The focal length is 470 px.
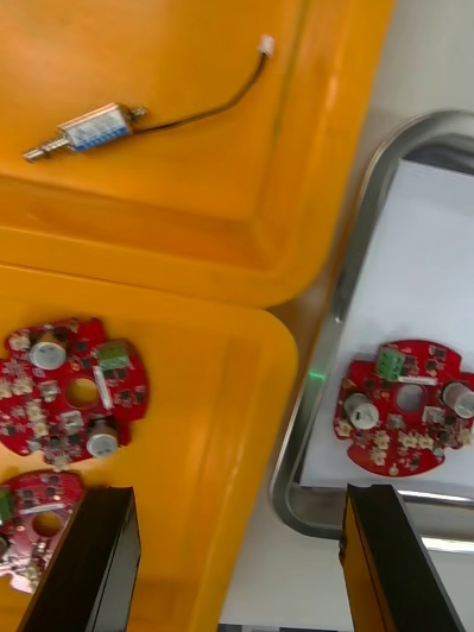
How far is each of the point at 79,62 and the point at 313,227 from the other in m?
0.136

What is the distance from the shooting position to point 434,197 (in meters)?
0.245

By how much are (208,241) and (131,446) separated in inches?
5.98

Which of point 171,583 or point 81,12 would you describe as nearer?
point 81,12

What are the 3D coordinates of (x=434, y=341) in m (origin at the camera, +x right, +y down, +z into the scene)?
(0.119, 0.015, 0.281)

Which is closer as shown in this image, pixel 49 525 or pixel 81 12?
pixel 81 12

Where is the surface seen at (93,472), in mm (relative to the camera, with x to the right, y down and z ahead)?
(-91, 98, 303)

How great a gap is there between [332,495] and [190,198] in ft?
0.701

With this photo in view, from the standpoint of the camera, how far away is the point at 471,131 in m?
0.205

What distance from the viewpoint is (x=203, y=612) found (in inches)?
10.57

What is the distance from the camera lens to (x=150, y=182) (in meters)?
0.234

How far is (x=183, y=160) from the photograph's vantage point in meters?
0.230

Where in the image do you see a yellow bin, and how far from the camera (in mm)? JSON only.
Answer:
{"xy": [226, 387], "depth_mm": 269}

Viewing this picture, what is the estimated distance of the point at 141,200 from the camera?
23.7cm

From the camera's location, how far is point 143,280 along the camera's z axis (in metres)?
0.187

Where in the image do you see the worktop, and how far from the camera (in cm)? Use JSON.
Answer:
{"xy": [469, 19], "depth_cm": 21.3}

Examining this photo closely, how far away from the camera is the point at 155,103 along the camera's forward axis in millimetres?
219

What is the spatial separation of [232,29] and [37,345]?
0.593 ft

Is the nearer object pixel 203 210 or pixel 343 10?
pixel 343 10
